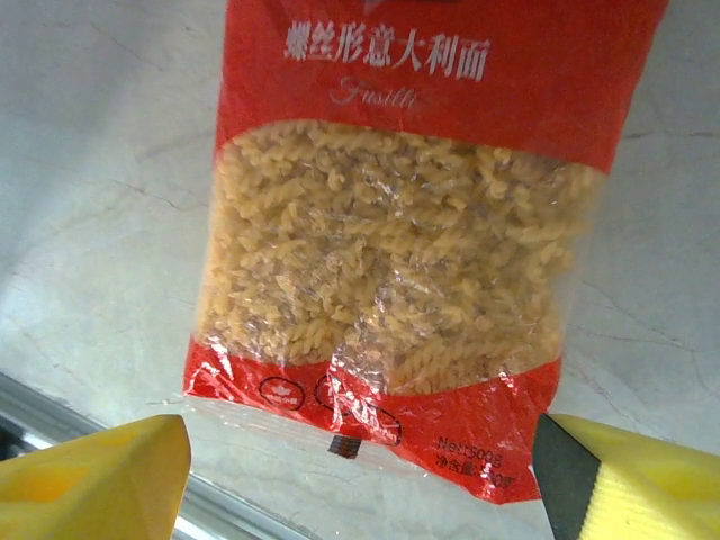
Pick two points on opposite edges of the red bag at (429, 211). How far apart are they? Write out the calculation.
Actual size: about 14.9 cm
Endpoints: (216, 156), (572, 249)
Size in the image = sqrt((572 - 216)^2 + (249 - 156)^2) = 368 px
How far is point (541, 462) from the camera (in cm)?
9.0
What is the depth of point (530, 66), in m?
0.150
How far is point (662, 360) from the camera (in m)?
0.178
